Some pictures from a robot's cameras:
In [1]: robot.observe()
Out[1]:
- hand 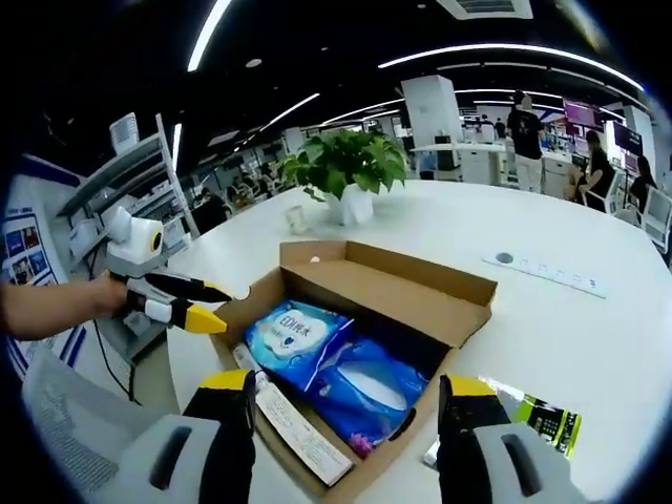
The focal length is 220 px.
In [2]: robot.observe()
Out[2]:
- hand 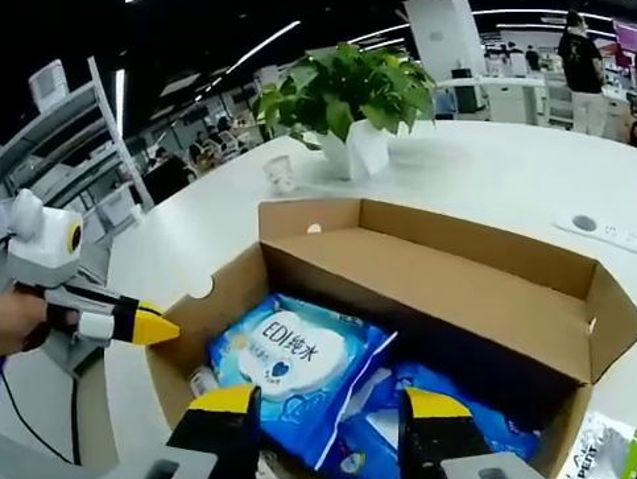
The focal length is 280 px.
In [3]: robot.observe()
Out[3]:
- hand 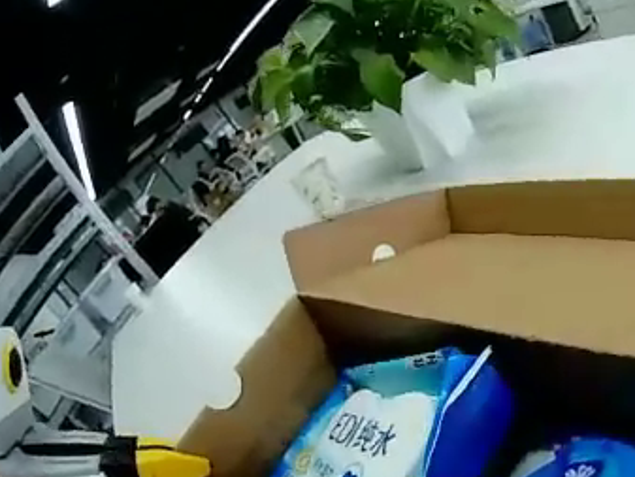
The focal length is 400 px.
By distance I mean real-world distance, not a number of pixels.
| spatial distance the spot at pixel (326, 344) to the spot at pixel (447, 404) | 15.1 centimetres |
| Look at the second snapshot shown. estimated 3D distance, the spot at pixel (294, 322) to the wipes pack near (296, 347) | 3.3 centimetres |
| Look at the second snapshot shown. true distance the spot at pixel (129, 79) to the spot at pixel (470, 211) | 521.5 centimetres |
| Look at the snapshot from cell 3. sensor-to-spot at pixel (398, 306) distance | 17.4 centimetres |
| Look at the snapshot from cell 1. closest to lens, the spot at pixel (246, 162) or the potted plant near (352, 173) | the potted plant near (352, 173) |
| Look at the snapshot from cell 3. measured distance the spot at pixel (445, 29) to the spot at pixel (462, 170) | 18.7 centimetres |
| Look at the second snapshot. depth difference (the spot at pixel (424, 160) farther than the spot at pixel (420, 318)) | 44.3 centimetres |
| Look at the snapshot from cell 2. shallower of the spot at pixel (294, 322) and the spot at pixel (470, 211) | the spot at pixel (294, 322) |
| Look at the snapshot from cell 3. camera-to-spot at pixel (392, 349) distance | 18.7 centimetres |
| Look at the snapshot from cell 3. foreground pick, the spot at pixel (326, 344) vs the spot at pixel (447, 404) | the spot at pixel (447, 404) |
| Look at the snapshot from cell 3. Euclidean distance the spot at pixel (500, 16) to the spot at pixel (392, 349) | 44.7 centimetres |
